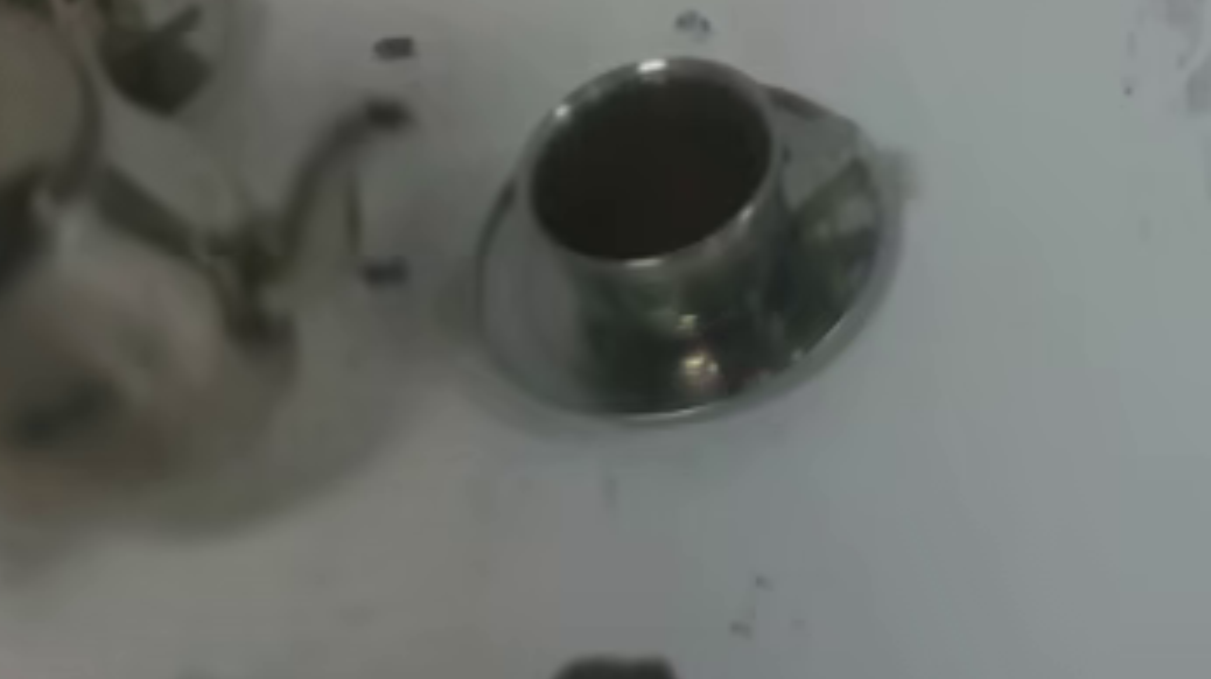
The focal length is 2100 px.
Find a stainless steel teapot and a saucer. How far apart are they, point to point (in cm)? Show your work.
Stainless steel teapot: pixel (29, 288), depth ≈ 37.1 cm
Saucer: pixel (565, 358), depth ≈ 45.2 cm
Difference in the image plane ≈ 8.2 cm
Depth difference = 45.2 - 37.1 = 8.1 cm
Straight-line distance = √(difference in the image plane² + depth difference²) = √(8.2² + 8.1²) = 11.5 cm
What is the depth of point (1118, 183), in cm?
46.8
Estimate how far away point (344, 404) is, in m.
0.465
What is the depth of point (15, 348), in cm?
37.6
